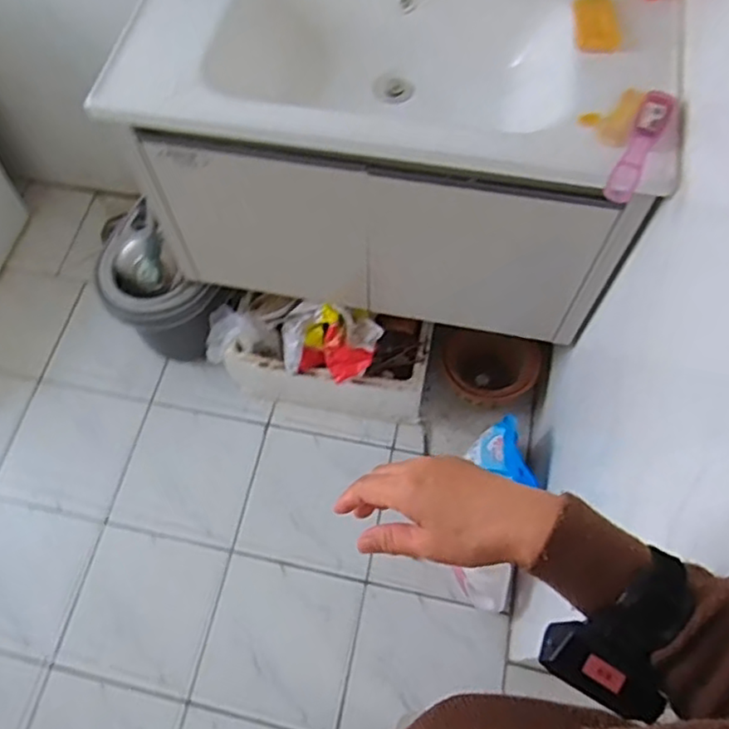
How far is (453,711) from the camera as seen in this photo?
42.8 cm

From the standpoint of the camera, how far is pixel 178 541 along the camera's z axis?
56.67 inches

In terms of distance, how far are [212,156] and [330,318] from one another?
0.434 m

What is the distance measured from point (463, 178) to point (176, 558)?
1.018m

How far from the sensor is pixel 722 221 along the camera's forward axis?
0.761m

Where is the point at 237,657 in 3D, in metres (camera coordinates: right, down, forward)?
(-0.267, 0.608, 1.345)

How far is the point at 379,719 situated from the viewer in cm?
129.9

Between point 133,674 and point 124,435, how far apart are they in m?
0.531

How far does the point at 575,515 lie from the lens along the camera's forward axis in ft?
1.356

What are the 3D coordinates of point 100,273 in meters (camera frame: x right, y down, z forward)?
(-0.589, -0.201, 1.419)

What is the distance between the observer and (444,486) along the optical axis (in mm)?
449

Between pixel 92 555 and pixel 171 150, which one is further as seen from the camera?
pixel 92 555

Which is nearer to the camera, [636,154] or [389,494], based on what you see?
[389,494]

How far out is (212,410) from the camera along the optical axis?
157.3cm

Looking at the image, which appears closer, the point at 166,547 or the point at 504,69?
the point at 504,69

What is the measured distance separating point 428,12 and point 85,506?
1249 mm

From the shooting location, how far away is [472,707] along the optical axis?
432 millimetres

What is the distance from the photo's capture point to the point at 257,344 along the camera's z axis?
1.424 metres

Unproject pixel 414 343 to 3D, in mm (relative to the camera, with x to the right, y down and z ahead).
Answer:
(106, -46, 1431)

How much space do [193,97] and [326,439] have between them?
83.6 centimetres

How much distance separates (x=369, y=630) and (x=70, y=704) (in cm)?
62.5

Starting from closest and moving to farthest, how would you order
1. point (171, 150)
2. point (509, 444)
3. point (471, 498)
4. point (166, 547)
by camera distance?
1. point (471, 498)
2. point (171, 150)
3. point (509, 444)
4. point (166, 547)

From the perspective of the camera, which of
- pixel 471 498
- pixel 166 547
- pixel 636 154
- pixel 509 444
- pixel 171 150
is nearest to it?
pixel 471 498
